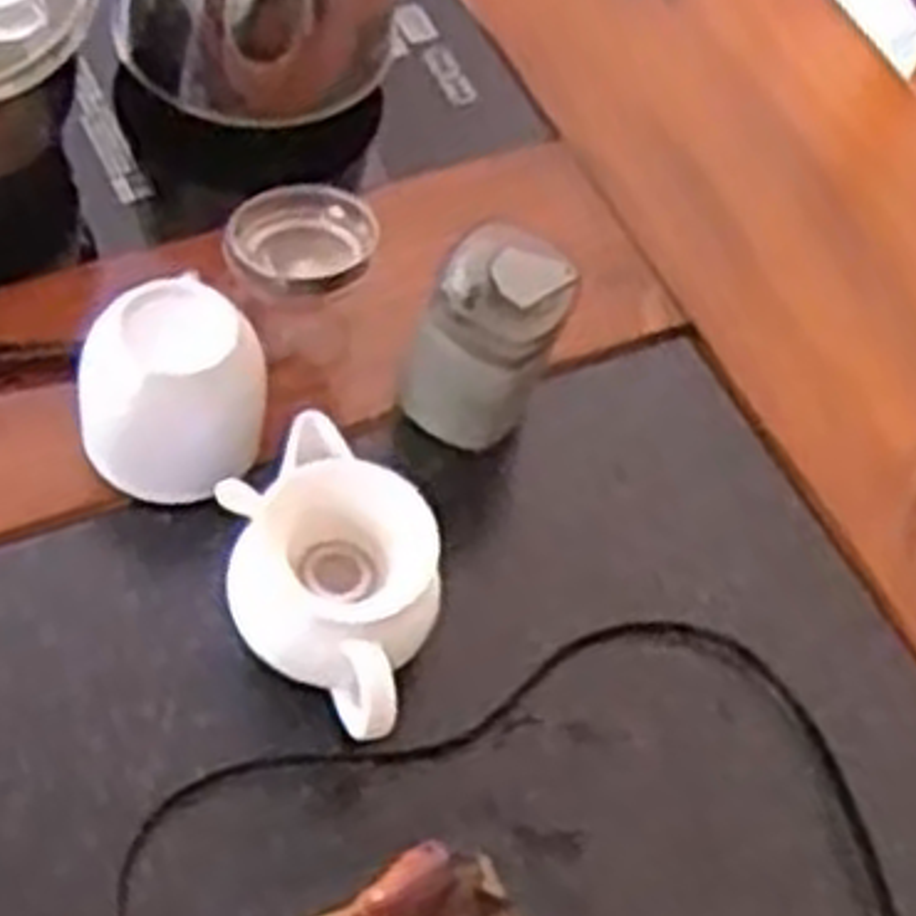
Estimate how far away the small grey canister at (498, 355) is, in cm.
68.6
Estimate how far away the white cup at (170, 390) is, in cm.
67.7
